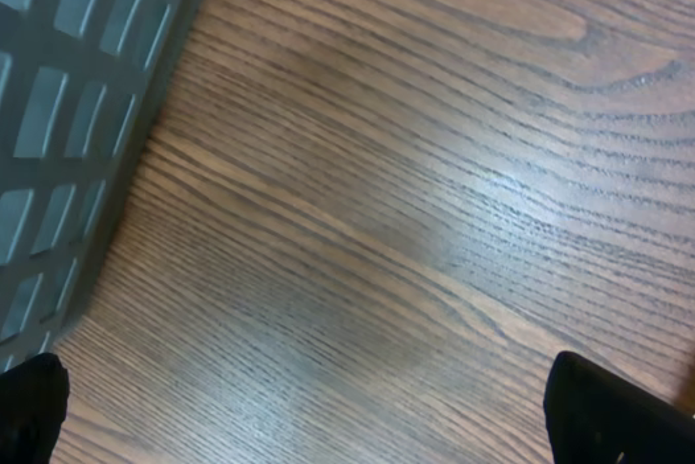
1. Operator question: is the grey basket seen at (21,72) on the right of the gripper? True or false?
False
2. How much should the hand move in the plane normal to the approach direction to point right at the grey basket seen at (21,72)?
Left 0.068 metres; up 0.060 metres
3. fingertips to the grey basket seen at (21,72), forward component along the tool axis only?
0.043 metres
